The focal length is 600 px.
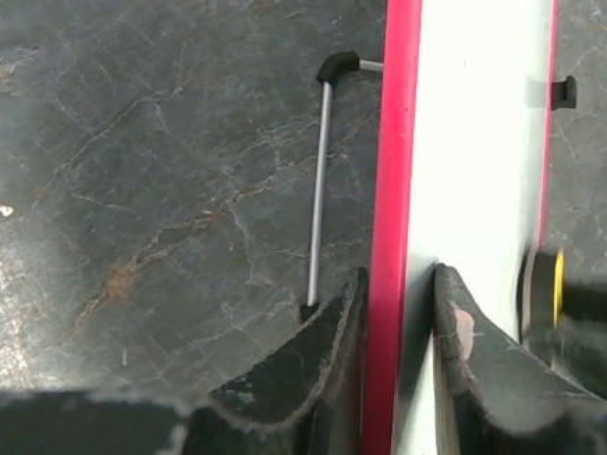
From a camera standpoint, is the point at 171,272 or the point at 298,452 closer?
the point at 298,452

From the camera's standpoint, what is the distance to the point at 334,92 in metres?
0.328

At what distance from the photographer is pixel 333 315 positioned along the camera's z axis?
10.9 cm

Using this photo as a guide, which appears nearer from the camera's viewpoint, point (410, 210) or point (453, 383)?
point (453, 383)

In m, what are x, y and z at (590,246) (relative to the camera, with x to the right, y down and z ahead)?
(0.204, 0.014, 0.403)

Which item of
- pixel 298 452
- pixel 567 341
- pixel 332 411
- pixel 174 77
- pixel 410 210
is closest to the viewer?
pixel 298 452

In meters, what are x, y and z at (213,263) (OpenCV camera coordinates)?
(-0.044, 0.018, 0.315)

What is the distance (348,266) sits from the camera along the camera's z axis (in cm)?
34.0

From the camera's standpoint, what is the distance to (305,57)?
0.322 m

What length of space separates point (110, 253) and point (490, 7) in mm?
206

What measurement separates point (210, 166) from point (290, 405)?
0.248 meters

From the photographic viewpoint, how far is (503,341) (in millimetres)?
92

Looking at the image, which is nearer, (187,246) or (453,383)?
(453,383)

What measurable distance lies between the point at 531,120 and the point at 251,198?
146mm

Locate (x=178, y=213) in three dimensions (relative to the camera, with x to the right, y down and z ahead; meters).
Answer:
(-0.059, -0.007, 0.307)

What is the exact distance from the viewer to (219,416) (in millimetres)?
40

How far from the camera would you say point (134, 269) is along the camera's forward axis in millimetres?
302

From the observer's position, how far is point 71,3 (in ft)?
0.932

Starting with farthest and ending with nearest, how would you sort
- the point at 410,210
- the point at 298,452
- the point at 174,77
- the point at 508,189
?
the point at 174,77 > the point at 508,189 > the point at 410,210 > the point at 298,452

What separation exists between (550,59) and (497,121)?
6.51 inches

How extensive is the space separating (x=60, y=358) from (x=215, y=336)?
0.068m

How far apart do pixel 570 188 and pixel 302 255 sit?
0.648 ft

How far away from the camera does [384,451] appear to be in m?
0.114
